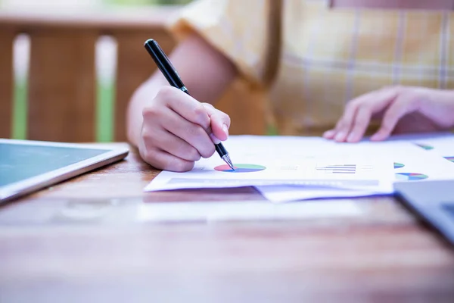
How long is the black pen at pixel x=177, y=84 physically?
About 5 inches.

